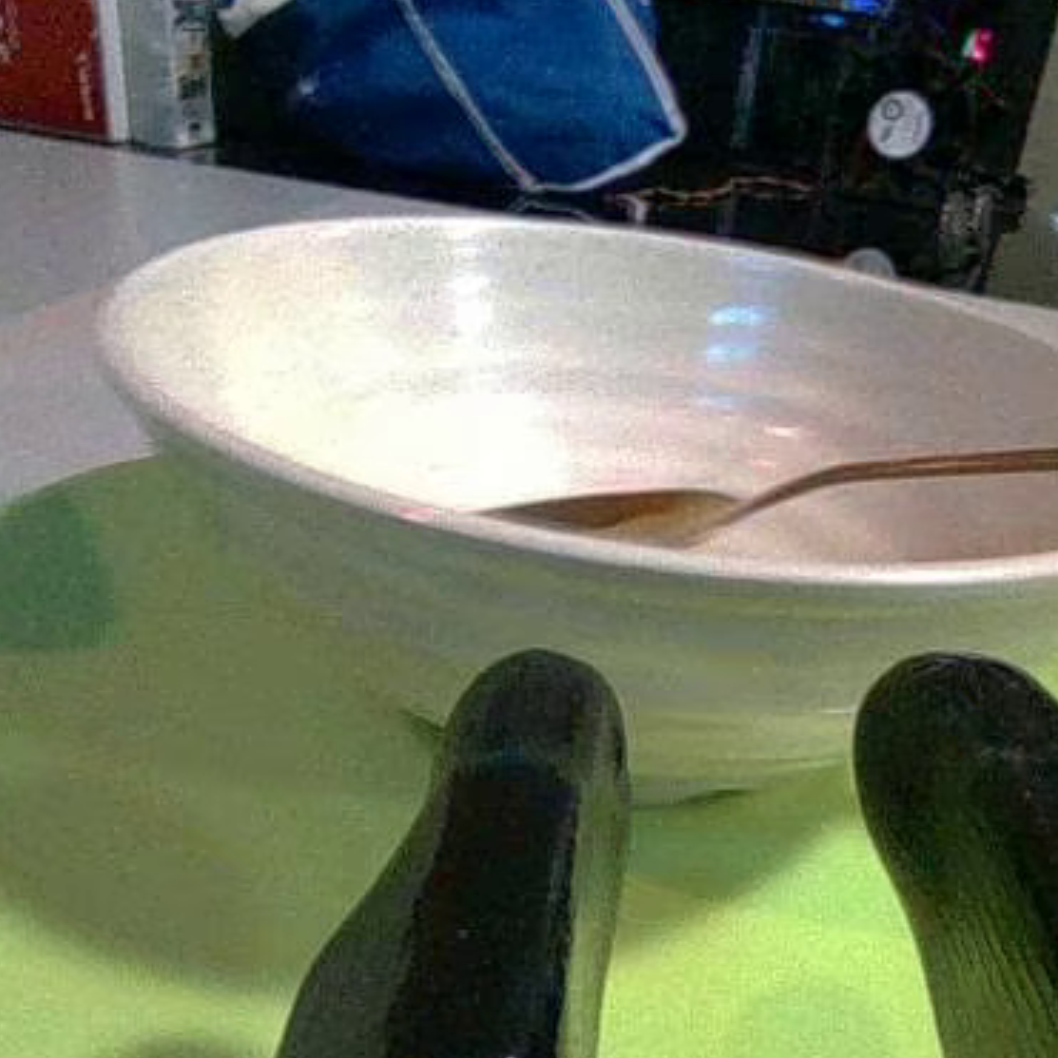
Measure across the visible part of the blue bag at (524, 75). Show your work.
Real span ≈ 24.7 cm
Edge pixels: (263, 75), (665, 75)
Span in pixels = 665 - 263 = 402 px
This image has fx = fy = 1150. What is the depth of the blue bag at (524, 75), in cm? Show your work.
Distance = focal length * real span / span in pixels = 1150 * 24.7 / 402 = 70.7 cm
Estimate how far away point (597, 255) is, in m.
0.220
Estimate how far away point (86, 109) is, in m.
0.670
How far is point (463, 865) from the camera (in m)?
0.069
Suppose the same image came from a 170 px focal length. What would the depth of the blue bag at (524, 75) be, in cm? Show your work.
Distance = focal length * real span / span in pixels = 170 * 24.7 / 402 = 10.4 cm
